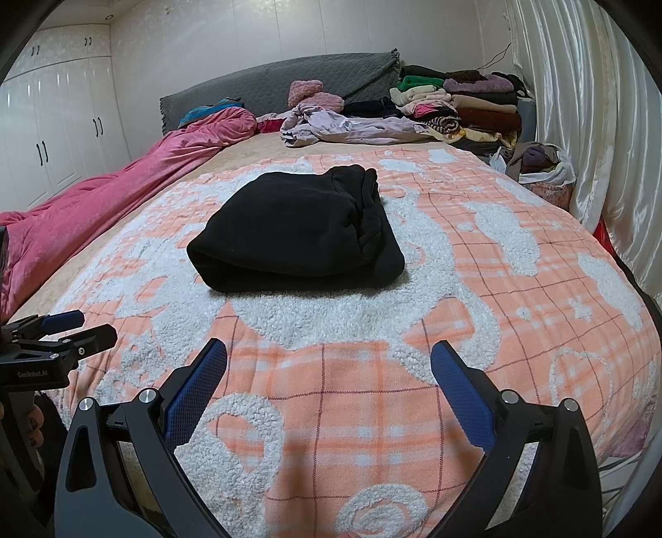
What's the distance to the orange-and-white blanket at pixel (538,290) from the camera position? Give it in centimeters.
Approximately 19.9 cm.
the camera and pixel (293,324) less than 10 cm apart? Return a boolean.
False
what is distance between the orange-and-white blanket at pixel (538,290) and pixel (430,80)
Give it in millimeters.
Around 1795 mm.
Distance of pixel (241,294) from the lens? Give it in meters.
About 0.241 m from the camera.
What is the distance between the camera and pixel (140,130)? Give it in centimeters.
It's roughly 185.6 cm from the lens.
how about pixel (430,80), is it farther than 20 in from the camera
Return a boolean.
True
